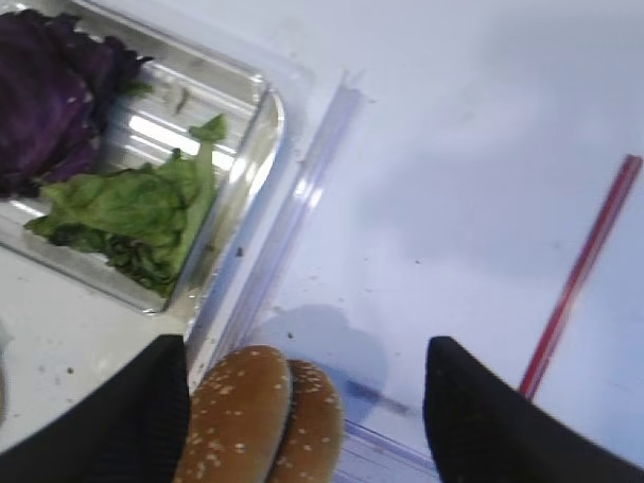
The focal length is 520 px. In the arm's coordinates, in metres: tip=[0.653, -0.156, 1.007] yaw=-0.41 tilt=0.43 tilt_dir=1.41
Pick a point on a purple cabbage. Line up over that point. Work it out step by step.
Purple cabbage: pixel (44, 84)
Going straight down, the gripper lands at: (339, 300)
Offset right in the picture ≈ -0.155 m
Offset up in the picture ≈ 0.116 m
Picture right, in the arm's axes = (cos(yaw), sin(yaw)) = (cos(-0.41), sin(-0.41)) = (0.917, -0.399)
Picture up, in the arm's axes = (-sin(yaw), cos(yaw)) = (0.399, 0.917)
Move = offset right × picture right + offset up × picture up = -0.155 × (0.917, -0.399) + 0.116 × (0.399, 0.917) = (-0.096, 0.168) m
Target = tip + move = (0.653, -0.156) + (-0.096, 0.168) = (0.557, 0.012) m
Distance to move = √((-0.096)² + 0.168²) = 0.193 m
Lined up before the move (within 0.02 m)? 0.193 ≥ 0.02, so no
